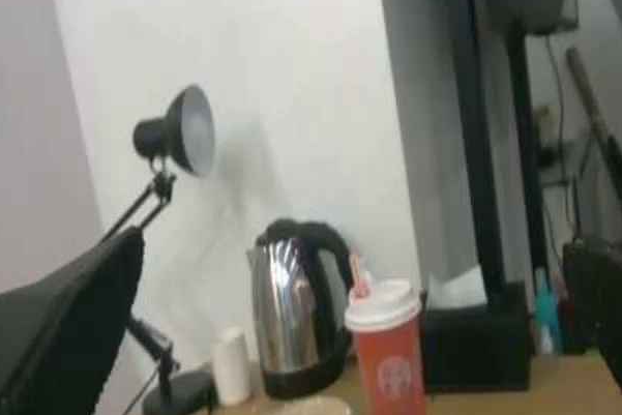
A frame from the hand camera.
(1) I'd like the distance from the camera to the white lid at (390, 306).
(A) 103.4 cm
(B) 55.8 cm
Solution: B
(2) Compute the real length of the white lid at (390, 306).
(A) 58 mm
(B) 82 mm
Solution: B
